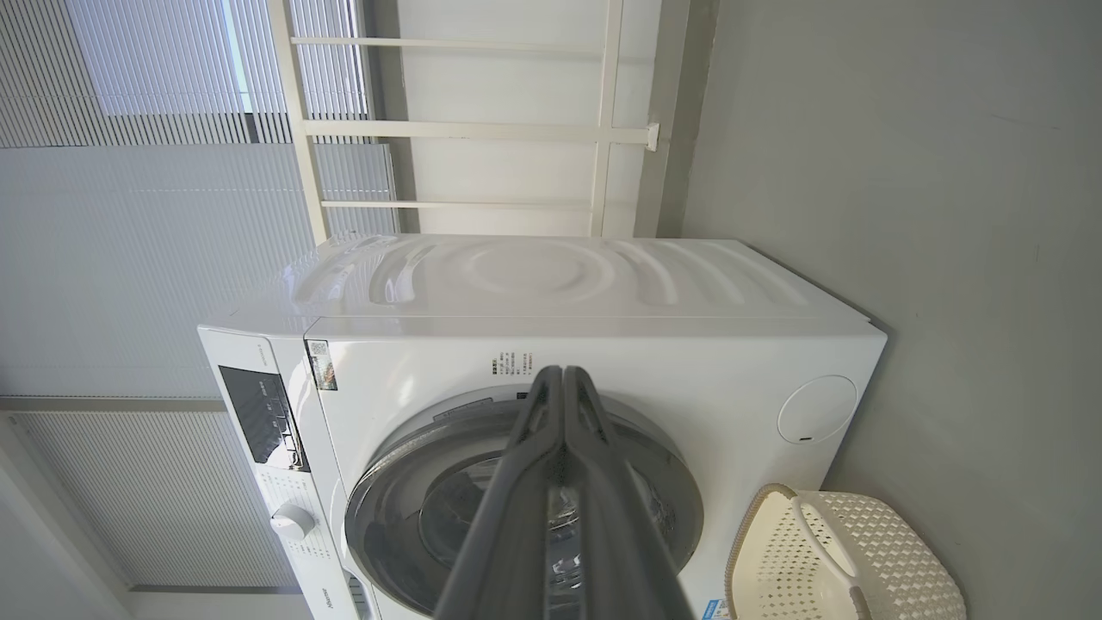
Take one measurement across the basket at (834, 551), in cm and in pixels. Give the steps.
Physical size ≈ 23.7 cm
Edges: (732, 551), (930, 551)
Apparent size = 930 − 732 = 198 px
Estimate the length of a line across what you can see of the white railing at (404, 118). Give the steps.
Physical size ≈ 81.2 cm
Edges: (289, 121), (612, 113)
Apparent size = √((612 − 289)² + (121 − 113)²) = 323 px
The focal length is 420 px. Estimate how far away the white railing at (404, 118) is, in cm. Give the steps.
Depth = focal length × physical size ÷ apparent size = 420 × 81.2 ÷ 323 = 105.6 cm
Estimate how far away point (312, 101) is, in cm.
111.2
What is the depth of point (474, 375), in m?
0.465
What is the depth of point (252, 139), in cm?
118.8
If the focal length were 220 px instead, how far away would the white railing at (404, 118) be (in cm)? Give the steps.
Depth = focal length × physical size ÷ apparent size = 220 × 81.2 ÷ 323 = 55.3 cm
